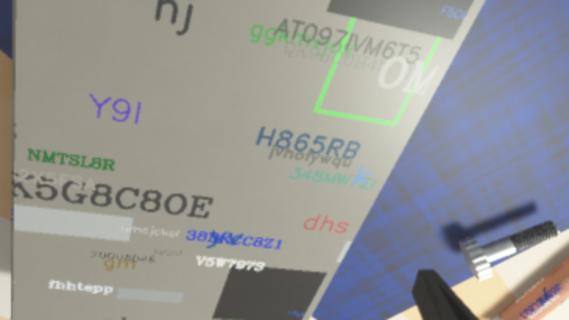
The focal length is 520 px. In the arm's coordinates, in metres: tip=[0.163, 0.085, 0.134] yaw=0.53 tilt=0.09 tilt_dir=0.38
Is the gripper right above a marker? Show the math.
Marker: pixel (561, 283)
Going straight down, the gripper lands at: (163, 115)
Gap right in the image: about 0.186 m
Gap up in the image: about -0.115 m
Image right, in the arm's axes = (cos(yaw), sin(yaw)) = (cos(0.53), sin(0.53)) = (0.863, 0.506)
Image up, in the arm's axes = (-sin(yaw), cos(yaw)) = (-0.506, 0.863)
Move = gap right * image right + gap up * image up = 0.186 * (0.863, 0.506) + (-0.115) * (-0.506, 0.863) = (0.219, -0.005) m
New position = tip + move = (0.163, 0.085) + (0.219, -0.005) = (0.382, 0.080) m
Length of the move = sqrt(0.219^2 + (-0.005)^2) = 0.219 m
Lined up (within 0.02 m)? 0.219 >= 0.02, so no
